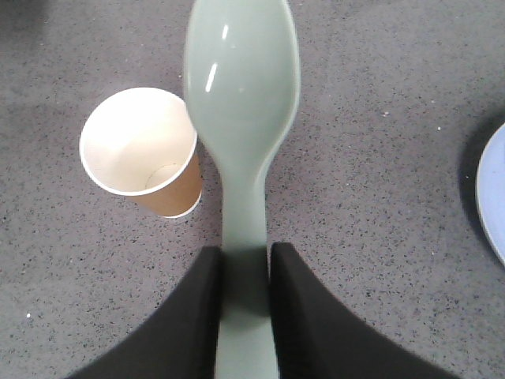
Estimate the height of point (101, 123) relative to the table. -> ~4.7in
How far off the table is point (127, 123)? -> ~3.9in
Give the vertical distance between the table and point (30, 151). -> ~0.0in
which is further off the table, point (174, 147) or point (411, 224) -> point (174, 147)
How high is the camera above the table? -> ~15.4in
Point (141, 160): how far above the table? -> ~1.6in
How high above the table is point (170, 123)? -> ~3.4in
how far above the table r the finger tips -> ~10.5in
